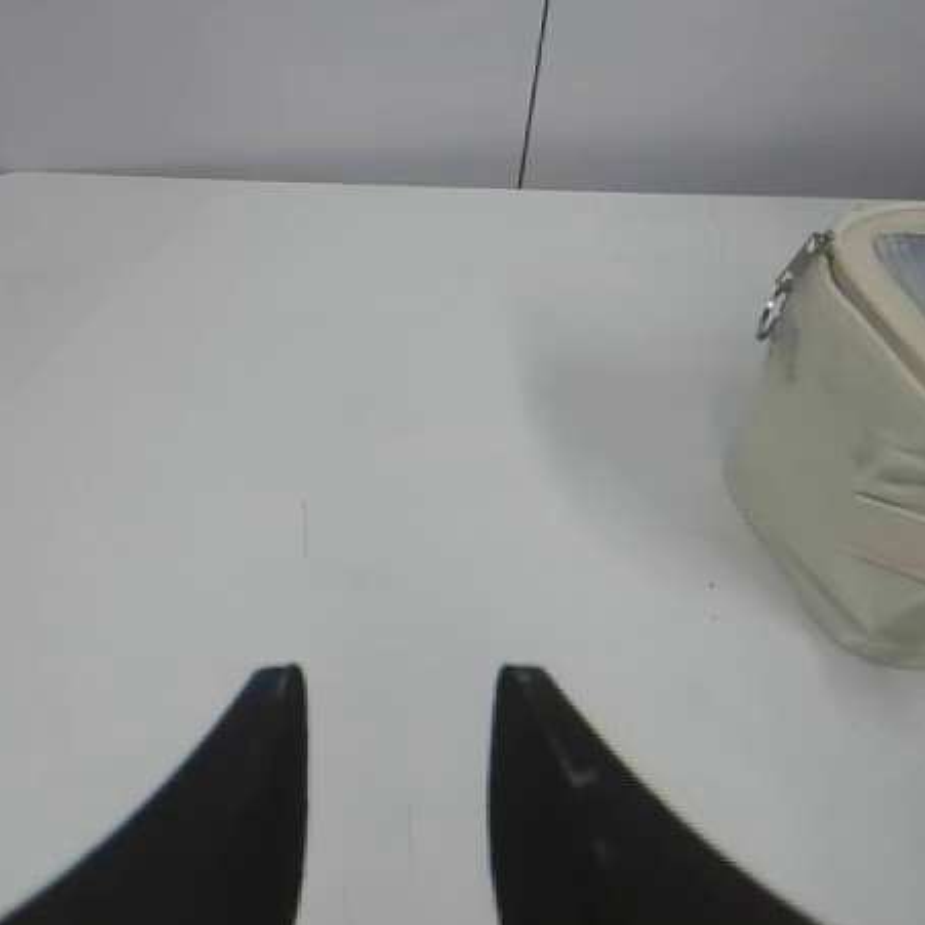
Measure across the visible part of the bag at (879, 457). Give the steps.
True span ≈ 19.3 cm
Edges: (879, 206), (879, 663)
Apparent span = 663 - 206 = 457 px
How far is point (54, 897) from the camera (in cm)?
7.2
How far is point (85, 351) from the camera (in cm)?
57.6
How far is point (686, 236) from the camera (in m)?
0.674
